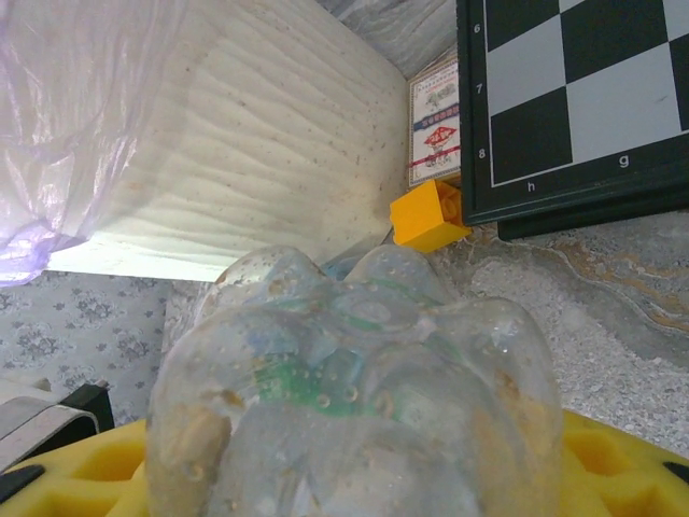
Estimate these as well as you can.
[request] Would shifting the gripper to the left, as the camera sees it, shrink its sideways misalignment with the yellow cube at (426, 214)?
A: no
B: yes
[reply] A
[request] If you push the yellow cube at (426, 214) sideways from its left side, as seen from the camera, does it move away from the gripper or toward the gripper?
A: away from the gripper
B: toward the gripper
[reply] A
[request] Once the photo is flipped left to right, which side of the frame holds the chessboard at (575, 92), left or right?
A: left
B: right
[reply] A
